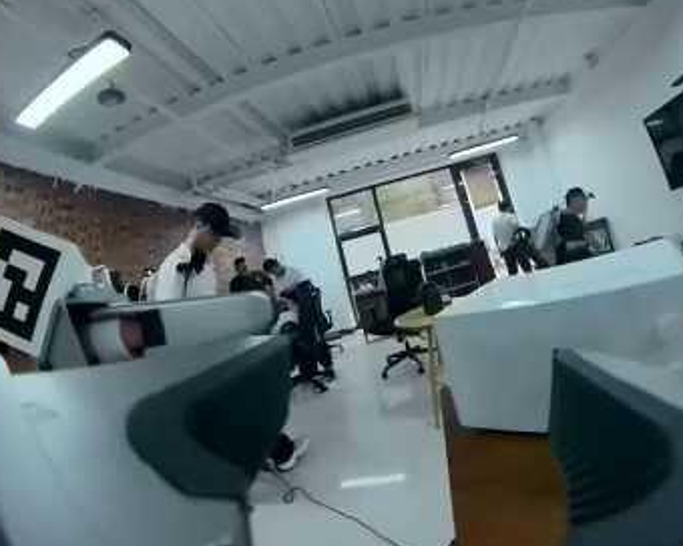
Input: Depth estimate for the point at 595,400, please. Report lengths in cm.
Output: 5.5 centimeters
Input: Depth estimate for the point at 225,376, please. Report lengths in cm.
Output: 7.6 centimeters
Input: Depth estimate for the point at 205,410, please. Report lengths in cm.
Output: 7.0 centimeters
Input: Depth estimate for the point at 272,384, please. Report lengths in cm.
Output: 9.1 centimeters
Input: Depth estimate for the point at 238,422, please. Report lengths in cm.
Output: 8.0 centimeters
Input: Depth estimate for the point at 278,394, please. Report lengths in cm.
Output: 9.4 centimeters
Input: Measure the straight-line distance from the point at 205,410 to the point at 278,394. Report lengths in cm.
Output: 2.7 centimeters
